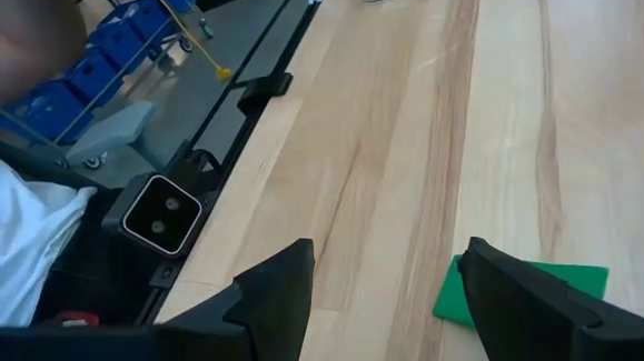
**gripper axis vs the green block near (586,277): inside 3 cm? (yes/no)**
No

